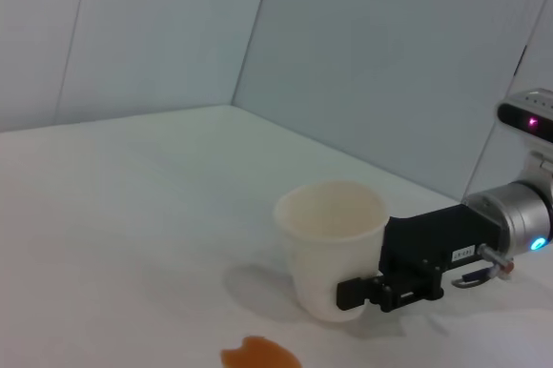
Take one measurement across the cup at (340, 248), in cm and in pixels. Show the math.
Real span: about 7.1 cm
Edge pixels: (287, 264), (382, 237)
Span in pixels = sqrt((382 - 287)^2 + (264 - 237)^2) = 99 px
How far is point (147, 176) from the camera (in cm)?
55.8
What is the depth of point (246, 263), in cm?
45.8
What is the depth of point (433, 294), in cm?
39.8
